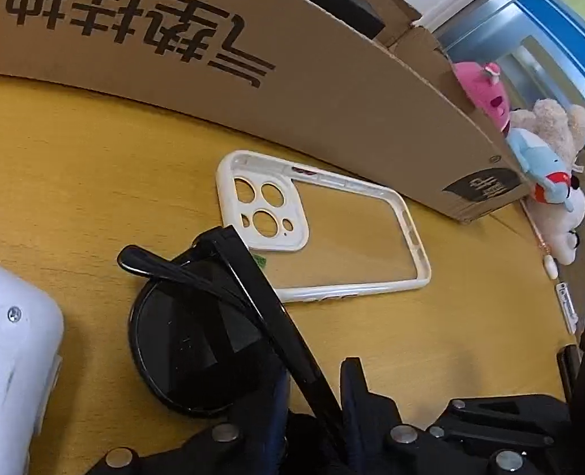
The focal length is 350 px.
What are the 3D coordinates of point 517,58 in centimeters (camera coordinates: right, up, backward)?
(65.2, 56.1, -78.6)

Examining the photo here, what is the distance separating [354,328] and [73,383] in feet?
0.440

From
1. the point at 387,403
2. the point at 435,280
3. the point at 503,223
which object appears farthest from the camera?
the point at 503,223

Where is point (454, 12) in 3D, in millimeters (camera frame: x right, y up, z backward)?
(512, 763, -892)

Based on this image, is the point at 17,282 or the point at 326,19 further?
the point at 326,19

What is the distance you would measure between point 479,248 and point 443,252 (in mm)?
93

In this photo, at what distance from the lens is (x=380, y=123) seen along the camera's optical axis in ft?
0.621

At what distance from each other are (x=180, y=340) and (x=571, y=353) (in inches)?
22.82

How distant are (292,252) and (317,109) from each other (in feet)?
0.252

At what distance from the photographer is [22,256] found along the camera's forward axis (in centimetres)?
9.7

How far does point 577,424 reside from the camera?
0.105 metres

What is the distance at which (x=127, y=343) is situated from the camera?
10.7 centimetres

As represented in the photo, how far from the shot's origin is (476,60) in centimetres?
91.1

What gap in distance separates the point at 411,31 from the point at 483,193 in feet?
1.110

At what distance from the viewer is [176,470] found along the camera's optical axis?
0.199ft

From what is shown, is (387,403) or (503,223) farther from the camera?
(503,223)

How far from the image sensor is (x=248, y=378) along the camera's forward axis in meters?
0.116

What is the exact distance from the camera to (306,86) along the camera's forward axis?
6.35 inches

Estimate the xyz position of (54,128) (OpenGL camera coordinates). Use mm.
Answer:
(-105, 51, -123)

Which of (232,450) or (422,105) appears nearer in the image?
(232,450)

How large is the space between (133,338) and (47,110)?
0.112 meters

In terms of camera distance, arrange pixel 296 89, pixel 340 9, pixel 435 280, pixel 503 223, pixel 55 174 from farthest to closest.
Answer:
1. pixel 503 223
2. pixel 340 9
3. pixel 435 280
4. pixel 296 89
5. pixel 55 174

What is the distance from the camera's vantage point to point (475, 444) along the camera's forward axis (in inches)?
4.51
